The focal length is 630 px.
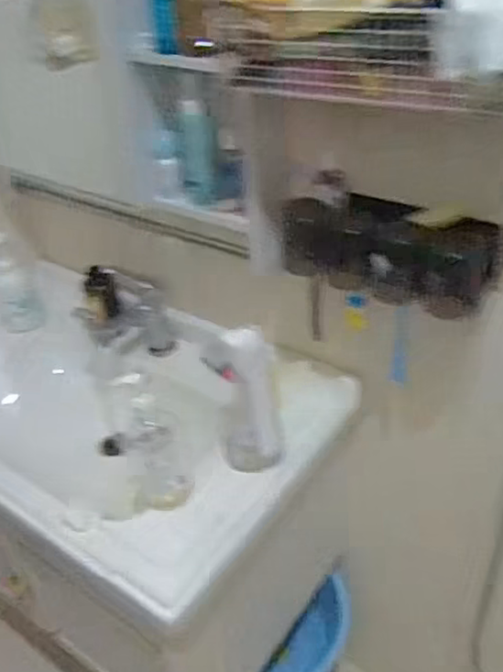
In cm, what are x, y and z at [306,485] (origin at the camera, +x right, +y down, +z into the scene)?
(7.9, 21.4, 90.6)

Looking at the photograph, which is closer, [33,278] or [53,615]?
[53,615]

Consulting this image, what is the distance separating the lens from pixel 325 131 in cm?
82.7

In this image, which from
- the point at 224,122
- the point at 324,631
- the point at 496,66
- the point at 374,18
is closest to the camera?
the point at 496,66

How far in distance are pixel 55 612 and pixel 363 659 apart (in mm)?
635

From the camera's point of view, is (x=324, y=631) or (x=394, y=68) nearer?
(x=394, y=68)

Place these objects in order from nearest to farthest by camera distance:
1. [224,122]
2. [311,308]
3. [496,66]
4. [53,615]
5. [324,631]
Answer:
[496,66] < [224,122] < [311,308] < [53,615] < [324,631]

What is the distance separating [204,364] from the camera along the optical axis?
116.8 cm

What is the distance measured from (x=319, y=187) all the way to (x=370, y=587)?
84.4 cm

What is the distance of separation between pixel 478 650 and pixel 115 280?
2.982ft

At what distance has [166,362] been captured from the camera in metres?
1.18

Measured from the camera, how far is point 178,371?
46.38 inches

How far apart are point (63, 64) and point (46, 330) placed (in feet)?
1.68

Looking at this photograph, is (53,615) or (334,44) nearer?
(334,44)

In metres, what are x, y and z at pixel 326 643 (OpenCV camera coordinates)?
(0.142, 0.579, 1.197)

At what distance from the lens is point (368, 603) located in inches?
50.85

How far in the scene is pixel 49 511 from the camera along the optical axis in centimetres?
91.5

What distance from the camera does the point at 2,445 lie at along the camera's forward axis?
119.2cm

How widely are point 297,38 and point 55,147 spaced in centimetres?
73.0

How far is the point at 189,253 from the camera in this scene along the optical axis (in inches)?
49.88

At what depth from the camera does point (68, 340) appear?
4.180 feet

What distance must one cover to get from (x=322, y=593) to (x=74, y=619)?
0.45 metres

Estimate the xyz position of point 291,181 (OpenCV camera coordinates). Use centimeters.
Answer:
(5.5, -21.2, 86.3)
